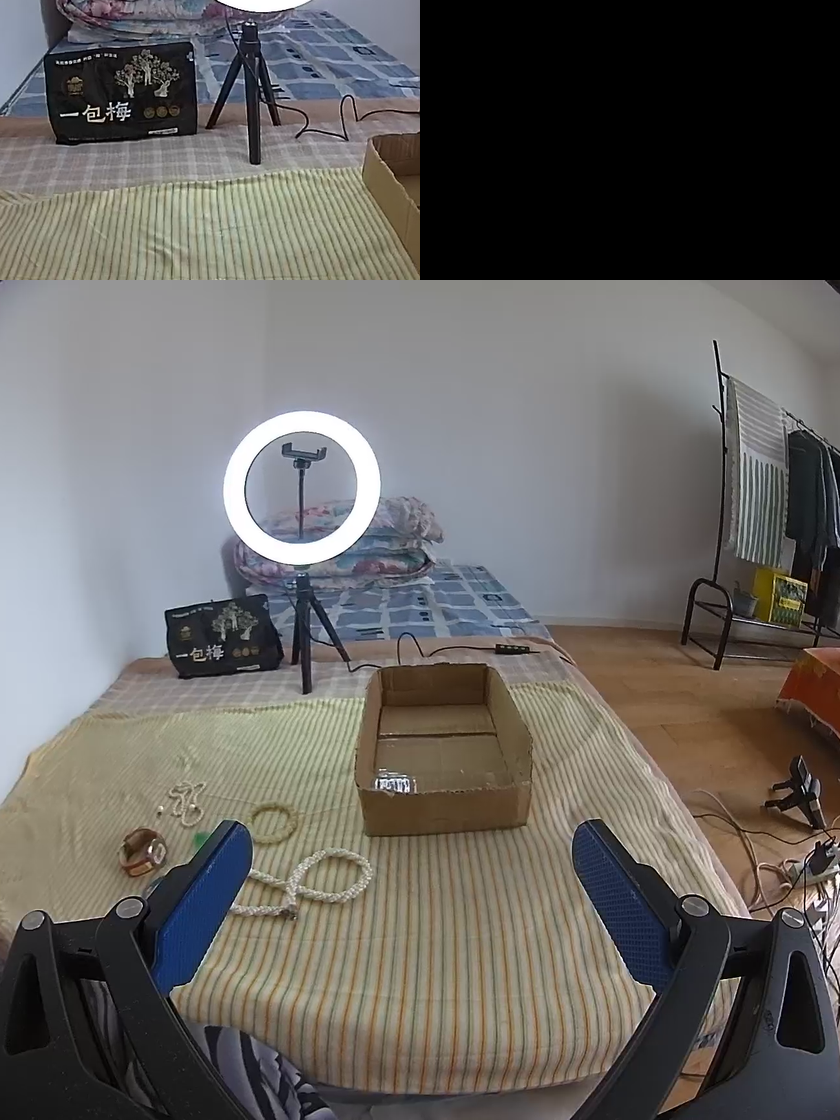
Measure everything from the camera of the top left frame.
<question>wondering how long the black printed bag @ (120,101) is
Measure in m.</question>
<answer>0.238 m</answer>
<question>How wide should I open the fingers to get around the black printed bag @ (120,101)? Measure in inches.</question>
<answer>5.9 in</answer>
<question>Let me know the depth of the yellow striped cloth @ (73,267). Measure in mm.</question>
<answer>476 mm</answer>
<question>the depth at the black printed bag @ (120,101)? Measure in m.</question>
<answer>0.718 m</answer>
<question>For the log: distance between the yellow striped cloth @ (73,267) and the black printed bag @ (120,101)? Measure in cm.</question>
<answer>32.0 cm</answer>
